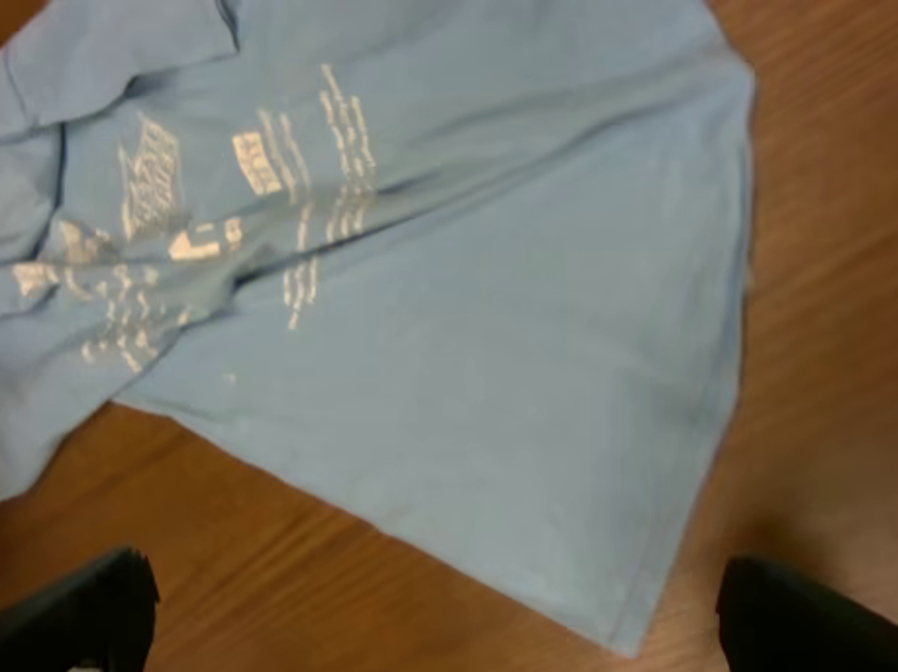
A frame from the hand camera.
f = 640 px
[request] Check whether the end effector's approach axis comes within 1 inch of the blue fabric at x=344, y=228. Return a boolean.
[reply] false
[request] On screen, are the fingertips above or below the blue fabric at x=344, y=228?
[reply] In the picture, the fingertips are below the blue fabric at x=344, y=228.
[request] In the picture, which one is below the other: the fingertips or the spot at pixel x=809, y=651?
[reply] The spot at pixel x=809, y=651 appears below the fingertips in the picture.
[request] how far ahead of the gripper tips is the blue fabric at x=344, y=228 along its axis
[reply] 31.5 centimetres ahead.
